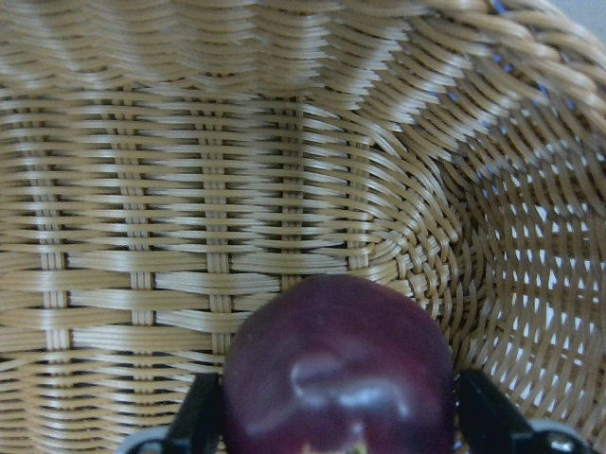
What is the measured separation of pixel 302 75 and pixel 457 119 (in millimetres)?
61

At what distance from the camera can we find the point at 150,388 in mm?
189

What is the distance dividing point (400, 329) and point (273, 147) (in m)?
0.087

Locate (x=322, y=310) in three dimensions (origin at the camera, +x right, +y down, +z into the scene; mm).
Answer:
(5, 26, 136)

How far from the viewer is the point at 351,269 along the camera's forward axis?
190 millimetres

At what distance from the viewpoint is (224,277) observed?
183 millimetres

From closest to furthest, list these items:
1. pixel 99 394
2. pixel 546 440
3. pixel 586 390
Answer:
1. pixel 546 440
2. pixel 586 390
3. pixel 99 394

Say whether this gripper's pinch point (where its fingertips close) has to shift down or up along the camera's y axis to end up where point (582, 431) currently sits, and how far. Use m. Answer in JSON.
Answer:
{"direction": "down", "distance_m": 0.020}

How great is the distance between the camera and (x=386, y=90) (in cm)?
16.5

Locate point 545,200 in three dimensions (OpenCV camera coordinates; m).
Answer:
(0.090, -0.010, 0.165)

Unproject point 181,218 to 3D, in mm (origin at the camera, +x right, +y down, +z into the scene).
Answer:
(-50, -3, 178)

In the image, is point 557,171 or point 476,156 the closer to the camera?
point 557,171

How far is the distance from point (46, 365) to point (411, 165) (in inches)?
6.86

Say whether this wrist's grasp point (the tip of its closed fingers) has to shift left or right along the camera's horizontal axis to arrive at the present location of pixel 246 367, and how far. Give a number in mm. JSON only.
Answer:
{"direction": "left", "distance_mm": 30}

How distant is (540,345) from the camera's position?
182 millimetres

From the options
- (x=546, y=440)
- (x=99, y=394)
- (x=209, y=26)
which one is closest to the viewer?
(x=546, y=440)

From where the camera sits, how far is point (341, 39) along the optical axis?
0.474 ft

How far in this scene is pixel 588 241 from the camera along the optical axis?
158mm

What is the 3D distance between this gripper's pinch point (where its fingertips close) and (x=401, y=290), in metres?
0.055

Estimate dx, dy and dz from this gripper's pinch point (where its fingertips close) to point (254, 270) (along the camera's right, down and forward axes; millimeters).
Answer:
(-33, -39, 26)

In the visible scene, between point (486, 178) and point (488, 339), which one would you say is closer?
point (486, 178)

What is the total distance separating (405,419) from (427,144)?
109mm

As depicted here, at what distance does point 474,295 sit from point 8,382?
8.14 inches

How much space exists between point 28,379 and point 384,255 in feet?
0.523

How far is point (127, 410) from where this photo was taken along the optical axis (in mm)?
190

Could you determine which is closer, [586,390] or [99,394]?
[586,390]

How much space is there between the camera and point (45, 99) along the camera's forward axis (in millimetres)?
168
